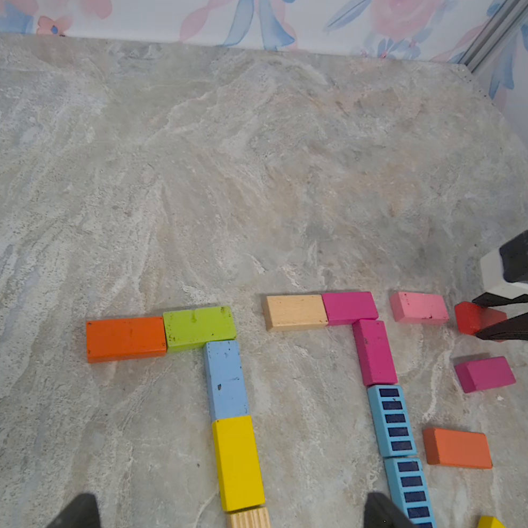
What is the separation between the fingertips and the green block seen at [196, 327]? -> approx. 21.5 centimeters
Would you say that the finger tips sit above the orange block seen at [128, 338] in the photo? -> no
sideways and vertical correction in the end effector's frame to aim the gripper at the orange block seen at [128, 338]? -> left by 8.3 centimeters, down by 6.5 centimeters
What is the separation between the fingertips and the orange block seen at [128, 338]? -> approx. 21.1 centimeters
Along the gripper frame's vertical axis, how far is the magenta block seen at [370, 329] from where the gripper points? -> down by 9.4 centimeters
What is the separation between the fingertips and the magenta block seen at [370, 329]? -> approx. 29.4 centimeters
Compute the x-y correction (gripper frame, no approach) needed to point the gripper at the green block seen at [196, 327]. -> left by 3.2 centimeters, down by 6.7 centimeters
